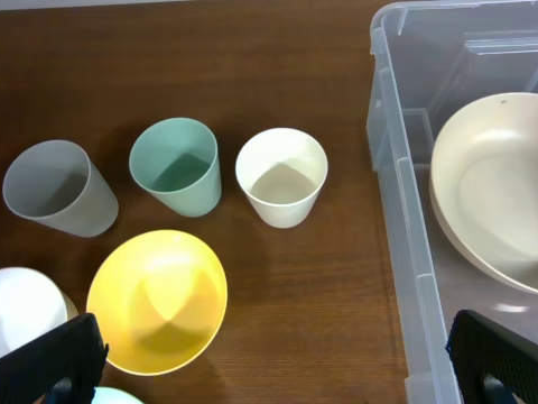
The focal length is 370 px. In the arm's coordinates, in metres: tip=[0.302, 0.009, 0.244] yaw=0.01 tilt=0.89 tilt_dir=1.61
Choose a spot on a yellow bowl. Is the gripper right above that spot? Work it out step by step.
Yellow bowl: pixel (158, 290)
Spot straight below the gripper: (290, 359)
Offset right in the image ≈ -0.127 m
Offset up in the image ≈ 0.061 m
Image right, in the arm's axes = (cos(yaw), sin(yaw)) = (cos(0.01), sin(0.01)) = (1.000, 0.010)
Image up, in the arm's axes = (-sin(yaw), cos(yaw)) = (-0.010, 1.000)
Move = offset right × image right + offset up × image up = -0.127 × (1.000, 0.010) + 0.061 × (-0.010, 1.000) = (-0.128, 0.060) m
Target = tip + move = (0.302, 0.009) + (-0.128, 0.060) = (0.174, 0.069) m
Distance to move = √((-0.128)² + 0.060²) = 0.141 m
Lined up (within 0.02 m)? 0.141 ≥ 0.02, so no
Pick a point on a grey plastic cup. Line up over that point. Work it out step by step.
Grey plastic cup: pixel (58, 195)
Spot straight below the gripper: (290, 359)
Offset right in the image ≈ -0.230 m
Offset up in the image ≈ 0.146 m
Image right, in the arm's axes = (cos(yaw), sin(yaw)) = (cos(0.01), sin(0.01)) = (1.000, 0.010)
Image up, in the arm's axes = (-sin(yaw), cos(yaw)) = (-0.010, 1.000)
Move = offset right × image right + offset up × image up = -0.230 × (1.000, 0.010) + 0.146 × (-0.010, 1.000) = (-0.231, 0.144) m
Target = tip + move = (0.302, 0.009) + (-0.231, 0.144) = (0.071, 0.153) m
Distance to move = √((-0.231)² + 0.144²) = 0.272 m
Already lined up (within 0.02 m)? 0.272 ≥ 0.02, so no
